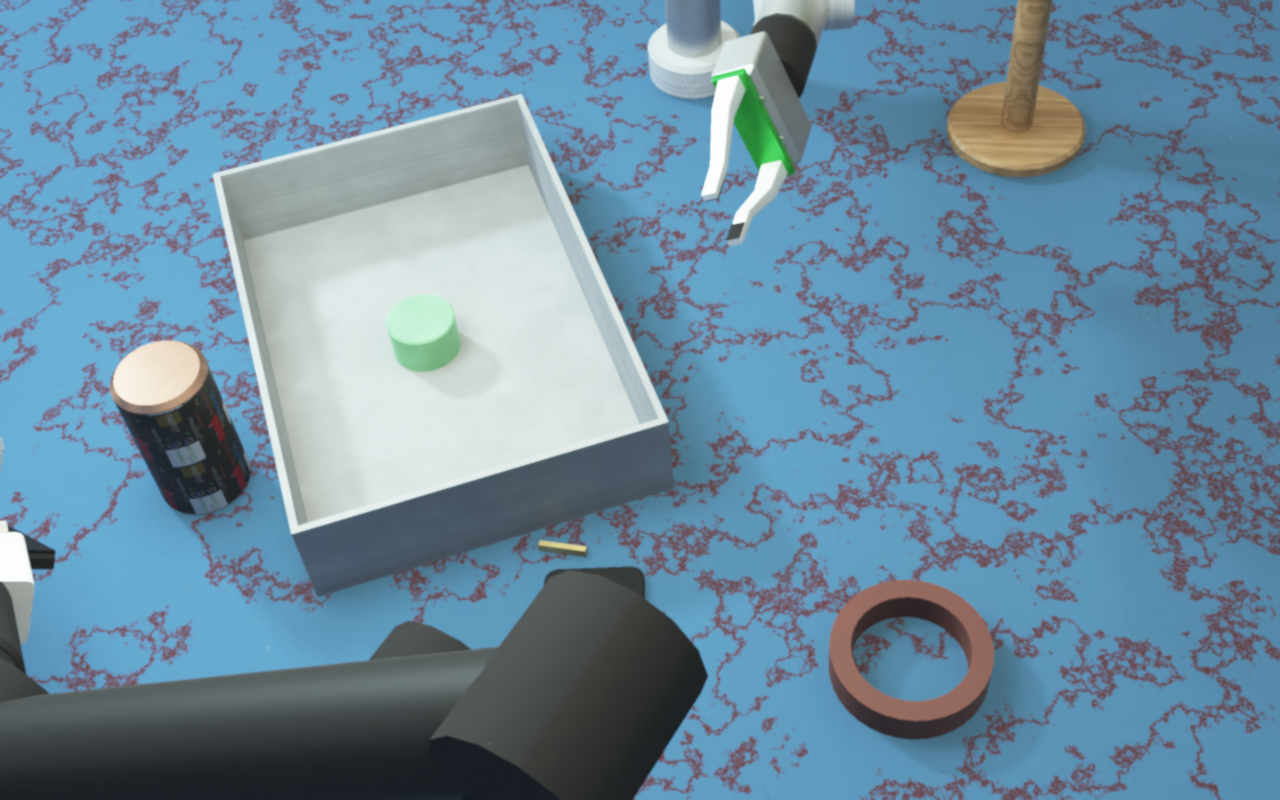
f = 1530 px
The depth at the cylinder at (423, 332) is 45.6 inches.
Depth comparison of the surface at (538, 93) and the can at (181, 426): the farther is the surface at (538, 93).
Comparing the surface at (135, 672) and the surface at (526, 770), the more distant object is the surface at (135, 672).
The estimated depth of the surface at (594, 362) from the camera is 46.1 inches.
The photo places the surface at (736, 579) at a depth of 40.9 inches.
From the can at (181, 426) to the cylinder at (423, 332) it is 8.1 inches.
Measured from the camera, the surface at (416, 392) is 45.8 inches away.
